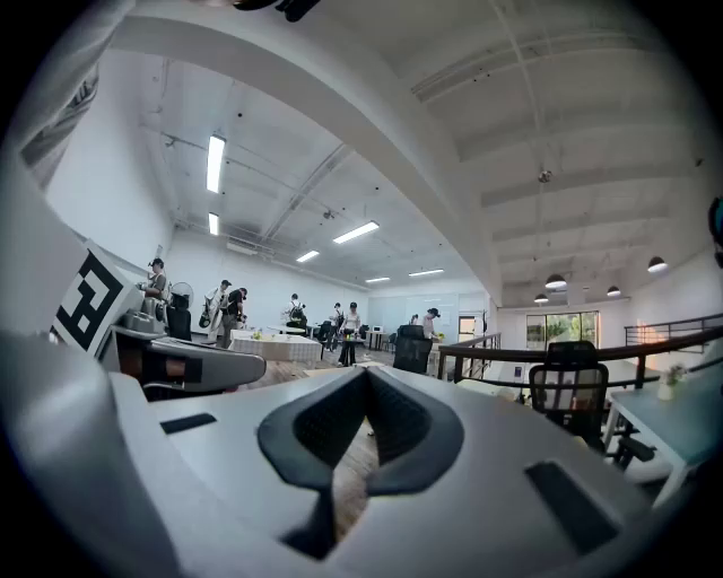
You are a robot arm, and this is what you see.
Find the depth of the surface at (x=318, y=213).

3.99 meters

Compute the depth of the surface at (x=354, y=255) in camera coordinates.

6.49 meters

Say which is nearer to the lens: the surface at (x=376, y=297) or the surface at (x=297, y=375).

The surface at (x=297, y=375)

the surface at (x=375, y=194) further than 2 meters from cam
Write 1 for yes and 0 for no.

1

